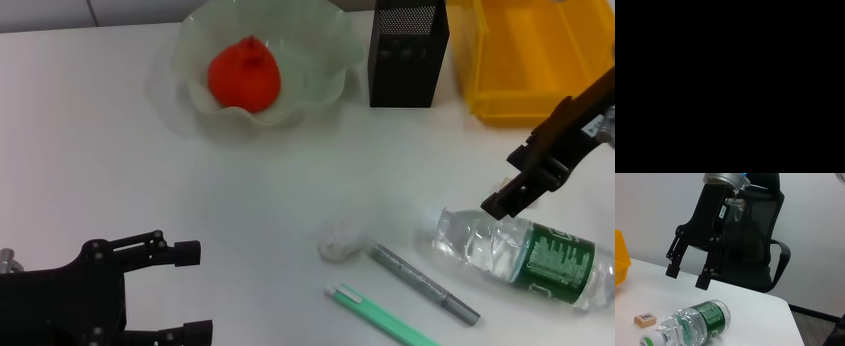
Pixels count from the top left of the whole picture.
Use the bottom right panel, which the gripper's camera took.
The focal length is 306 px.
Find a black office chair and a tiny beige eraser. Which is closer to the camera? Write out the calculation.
Black office chair: pixel (753, 241), depth: about 221.8 cm
Tiny beige eraser: pixel (645, 319), depth: about 50.3 cm
Compare the depths: 50.3 < 221.8
Closer: tiny beige eraser
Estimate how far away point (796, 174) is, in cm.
238.1
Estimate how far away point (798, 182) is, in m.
2.392
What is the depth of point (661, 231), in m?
0.868
